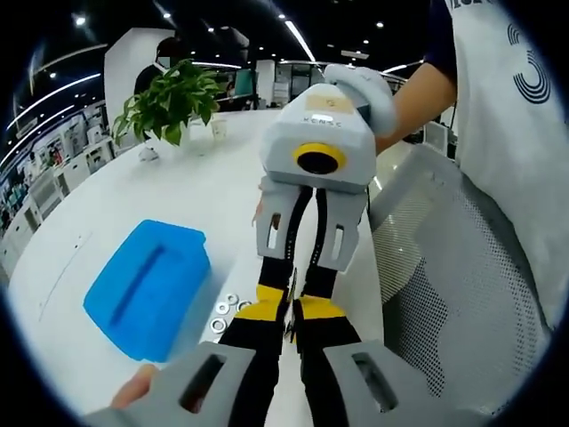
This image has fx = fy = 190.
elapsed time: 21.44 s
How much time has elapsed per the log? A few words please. 21.44 s elapsed
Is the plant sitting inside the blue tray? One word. No
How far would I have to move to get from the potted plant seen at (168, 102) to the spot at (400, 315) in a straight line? about 663 mm
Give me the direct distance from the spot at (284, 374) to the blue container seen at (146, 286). about 206 mm
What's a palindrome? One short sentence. A palindrome is a word or phrase that reads the same backwards as forwards.
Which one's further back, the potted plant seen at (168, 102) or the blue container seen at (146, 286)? the potted plant
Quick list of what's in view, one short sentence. There's a leafy green plant, a blue tray, some metal rings, grippers with yellow parts, a mesh-backed chair and a couple of people.
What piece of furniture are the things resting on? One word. Table
